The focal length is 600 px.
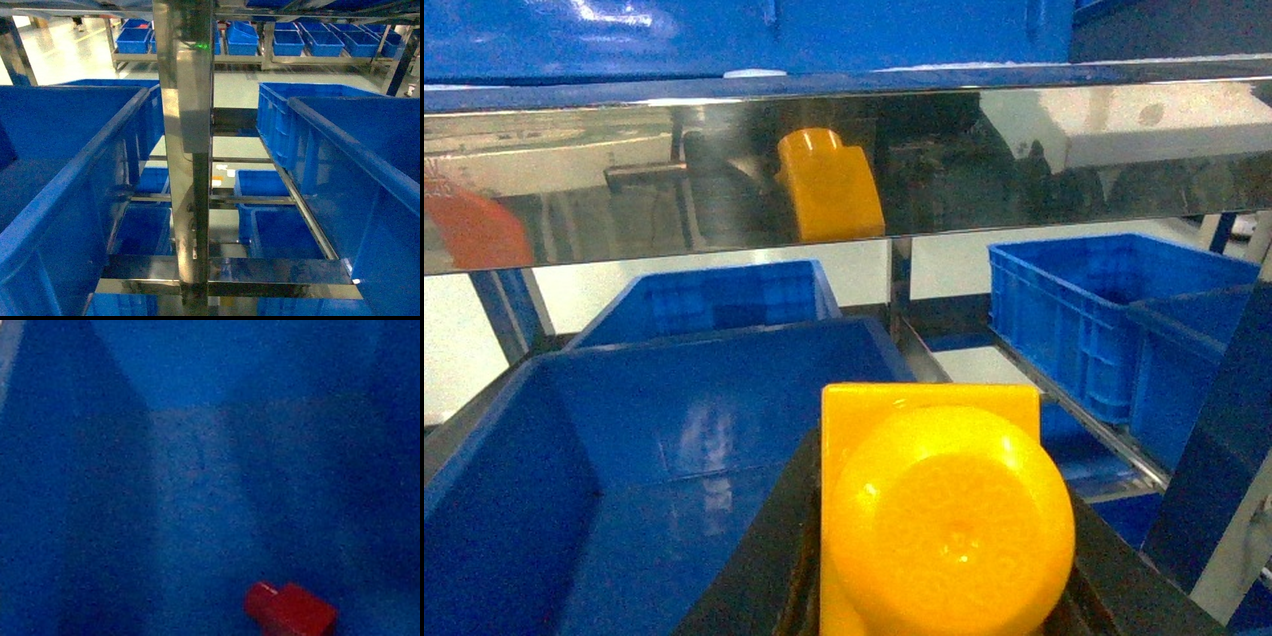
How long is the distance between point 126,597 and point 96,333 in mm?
255

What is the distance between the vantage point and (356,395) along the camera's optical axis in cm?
63.4

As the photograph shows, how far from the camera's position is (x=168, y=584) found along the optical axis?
45.0cm

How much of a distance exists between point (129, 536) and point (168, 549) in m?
0.035

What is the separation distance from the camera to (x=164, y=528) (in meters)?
0.493

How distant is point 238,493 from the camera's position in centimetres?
52.4

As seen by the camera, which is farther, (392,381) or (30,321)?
(392,381)

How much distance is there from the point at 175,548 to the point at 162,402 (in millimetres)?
192

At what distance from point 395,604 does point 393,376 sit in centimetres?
23.8

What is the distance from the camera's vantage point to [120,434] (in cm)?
58.4

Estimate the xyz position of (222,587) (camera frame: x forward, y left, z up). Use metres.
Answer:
(0.447, -0.007, -0.080)

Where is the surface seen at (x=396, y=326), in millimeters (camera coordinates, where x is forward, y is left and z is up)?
(561, -174, 142)

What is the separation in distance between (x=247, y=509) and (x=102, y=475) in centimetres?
13.5

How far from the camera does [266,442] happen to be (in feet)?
1.892

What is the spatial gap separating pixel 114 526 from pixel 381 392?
0.987 feet

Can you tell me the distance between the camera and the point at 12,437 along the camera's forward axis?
1.087 ft

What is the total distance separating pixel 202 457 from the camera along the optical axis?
1.842ft

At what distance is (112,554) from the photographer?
18.56 inches

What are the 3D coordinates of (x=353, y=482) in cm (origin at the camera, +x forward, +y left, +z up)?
(53.4, -12.5, -0.4)
